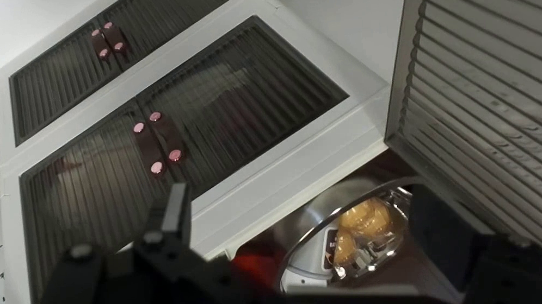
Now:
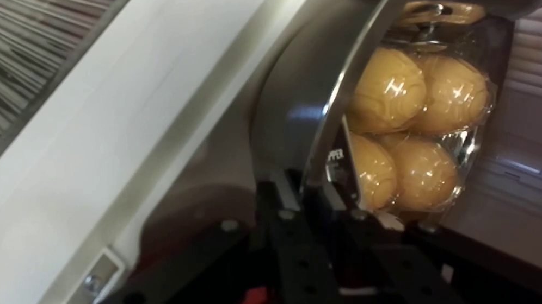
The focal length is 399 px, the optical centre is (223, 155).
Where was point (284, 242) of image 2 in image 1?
on the gripper
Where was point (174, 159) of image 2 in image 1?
[256, 229]
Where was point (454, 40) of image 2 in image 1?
[408, 208]
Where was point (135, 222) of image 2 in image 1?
[236, 245]
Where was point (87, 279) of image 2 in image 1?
[216, 257]
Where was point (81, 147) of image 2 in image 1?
[226, 212]
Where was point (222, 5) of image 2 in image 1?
[292, 181]
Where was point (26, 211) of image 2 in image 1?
[202, 226]
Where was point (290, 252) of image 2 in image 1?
on the gripper
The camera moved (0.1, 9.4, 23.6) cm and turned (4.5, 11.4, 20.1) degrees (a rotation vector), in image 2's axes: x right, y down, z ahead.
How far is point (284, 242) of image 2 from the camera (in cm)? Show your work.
Same point in image 1: it moves with the camera, so can't triangulate
Depth by eye ≈ 11.1 cm
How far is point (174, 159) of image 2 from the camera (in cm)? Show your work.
Same point in image 1: (256, 229)
Lens distortion: small
Without the rotation = (256, 229) rotated by (-4.5, -11.4, -20.1) degrees = (207, 259)
Shift in y = 259 - 159 = 100 px
Pixels from centre = 259 - 155 = 104 px
Depth = (focal length · move down - pixels from centre · move ahead) / shift = (399 · 9.4 - 104 · 23.6) / 100 = (3750.6 - 2454.4) / 100 = 1296.2 / 100 = 13.0 cm
